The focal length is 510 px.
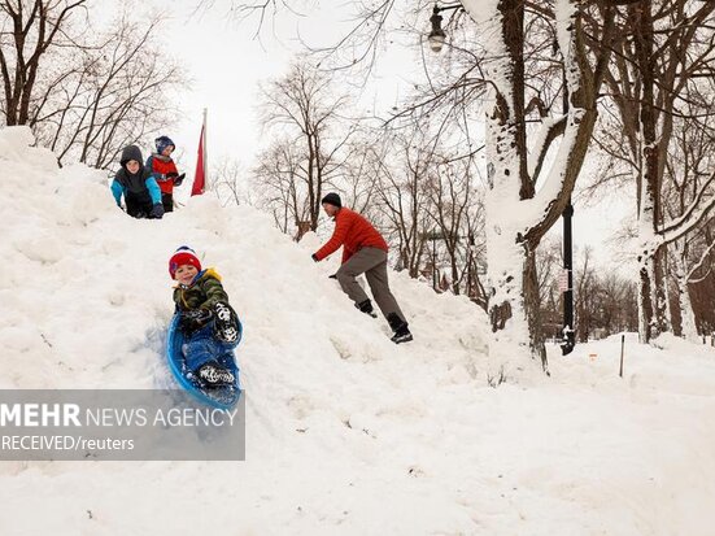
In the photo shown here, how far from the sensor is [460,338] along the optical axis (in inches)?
291

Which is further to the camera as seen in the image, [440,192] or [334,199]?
[440,192]

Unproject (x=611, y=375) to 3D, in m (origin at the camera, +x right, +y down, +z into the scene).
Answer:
(3.76, 1.59, 7.51)

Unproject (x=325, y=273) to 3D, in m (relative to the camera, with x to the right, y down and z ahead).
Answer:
(-0.49, 0.08, 7.67)

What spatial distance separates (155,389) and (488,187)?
486 cm

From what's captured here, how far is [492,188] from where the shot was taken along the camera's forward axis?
678cm

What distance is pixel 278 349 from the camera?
5.30 metres

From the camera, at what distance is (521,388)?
5.85m

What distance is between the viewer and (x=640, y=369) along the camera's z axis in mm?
8832

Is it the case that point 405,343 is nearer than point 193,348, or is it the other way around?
point 193,348

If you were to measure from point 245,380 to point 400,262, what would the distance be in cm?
2601

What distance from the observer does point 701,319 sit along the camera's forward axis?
4248cm

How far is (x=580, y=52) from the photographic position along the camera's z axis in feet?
19.7

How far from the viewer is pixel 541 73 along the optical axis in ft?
31.8

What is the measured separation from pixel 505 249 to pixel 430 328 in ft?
5.64

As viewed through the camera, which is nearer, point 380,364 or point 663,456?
point 663,456

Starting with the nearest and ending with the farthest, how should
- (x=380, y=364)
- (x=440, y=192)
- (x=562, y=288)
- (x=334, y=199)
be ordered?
(x=380, y=364), (x=334, y=199), (x=562, y=288), (x=440, y=192)

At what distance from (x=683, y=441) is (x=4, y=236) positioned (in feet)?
23.6

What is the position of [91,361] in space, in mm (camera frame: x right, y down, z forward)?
(-2137, 751, 4098)

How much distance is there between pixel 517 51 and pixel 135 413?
21.0 feet

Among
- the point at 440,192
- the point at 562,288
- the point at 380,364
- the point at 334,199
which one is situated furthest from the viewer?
the point at 440,192

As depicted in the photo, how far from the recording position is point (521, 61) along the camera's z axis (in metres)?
6.93

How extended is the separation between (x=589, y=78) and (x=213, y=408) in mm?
5610
